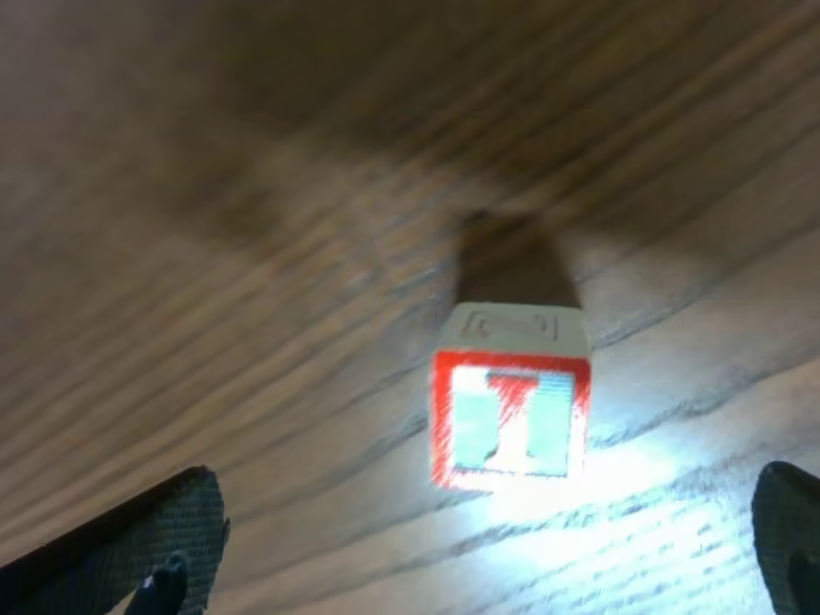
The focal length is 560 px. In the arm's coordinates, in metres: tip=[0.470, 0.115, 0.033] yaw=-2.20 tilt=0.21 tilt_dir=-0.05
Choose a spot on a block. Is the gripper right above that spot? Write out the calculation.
Block: at (511, 356)
Spot straight below the gripper: (485, 469)
Offset right in the image ≈ 0.005 m
Offset up in the image ≈ 0.024 m
Image right, in the arm's axes = (cos(yaw), sin(yaw)) = (cos(-2.20), sin(-2.20)) = (-0.589, -0.808)
Image up, in the arm's axes = (-sin(yaw), cos(yaw)) = (0.808, -0.589)
Move = offset right × image right + offset up × image up = 0.005 × (-0.589, -0.808) + 0.024 × (0.808, -0.589) = (0.016, -0.018) m
New position = tip + move = (0.470, 0.115) + (0.016, -0.018) = (0.486, 0.097) m
Distance to move = √(0.016² + (-0.018)²) = 0.024 m
Lined up (within 0.02 m)? 0.024 ≥ 0.02, so no
